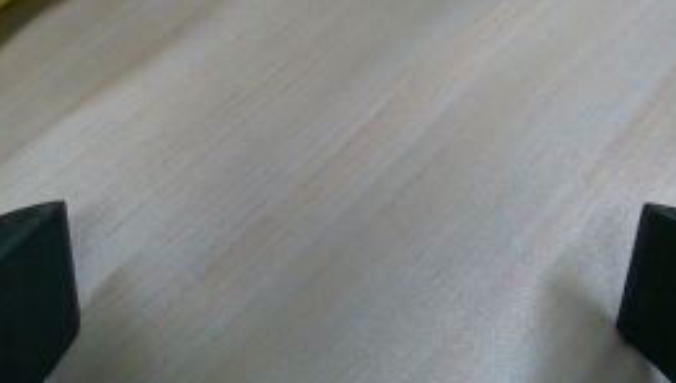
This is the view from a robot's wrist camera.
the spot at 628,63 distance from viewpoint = 13 cm
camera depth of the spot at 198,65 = 12 cm
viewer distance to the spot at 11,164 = 11 cm
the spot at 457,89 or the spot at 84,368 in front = The spot at 84,368
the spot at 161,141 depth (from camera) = 11 cm
